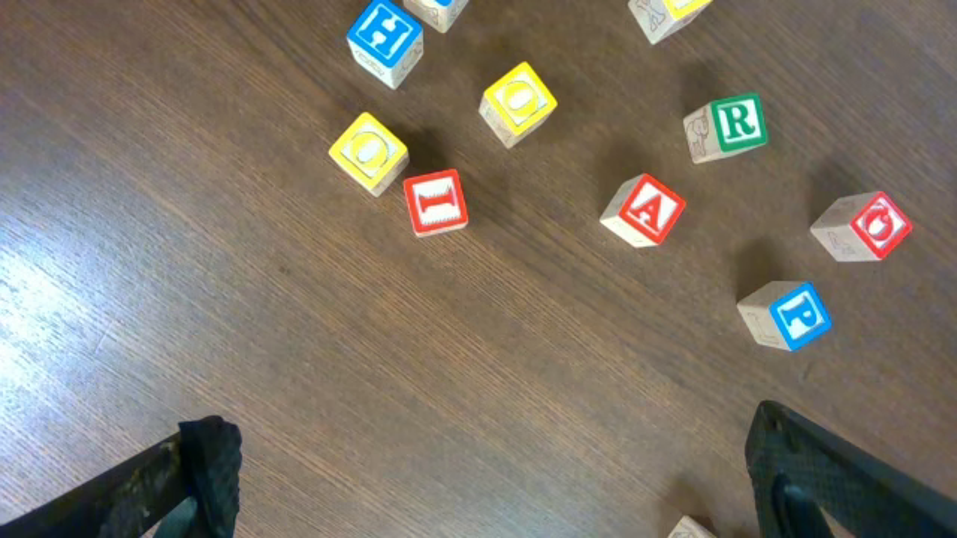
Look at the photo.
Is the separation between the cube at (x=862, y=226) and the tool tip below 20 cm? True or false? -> false
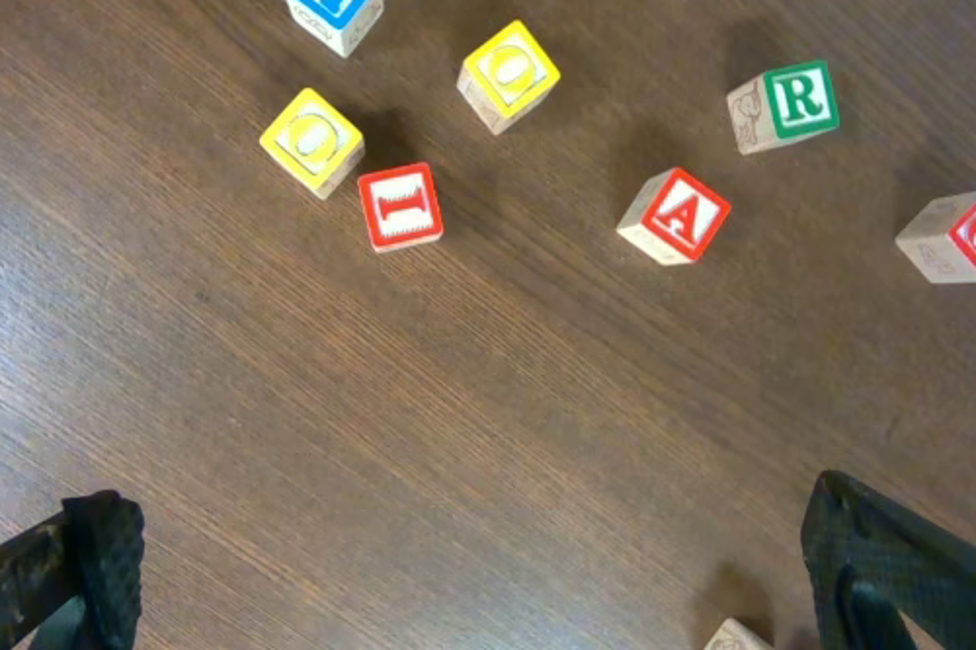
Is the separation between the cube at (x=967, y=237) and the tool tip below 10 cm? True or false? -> false
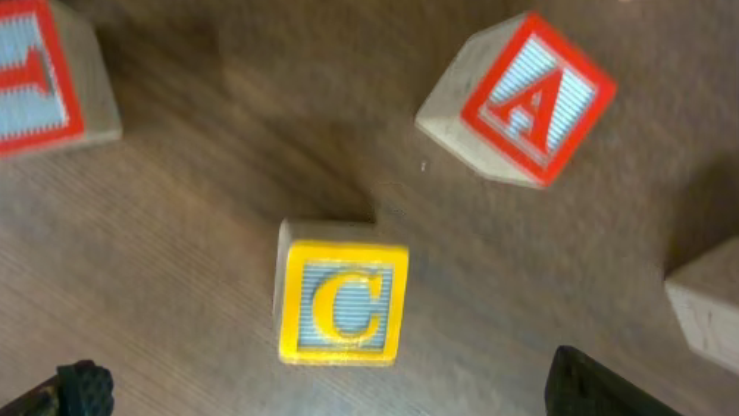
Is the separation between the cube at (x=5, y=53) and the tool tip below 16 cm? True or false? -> true
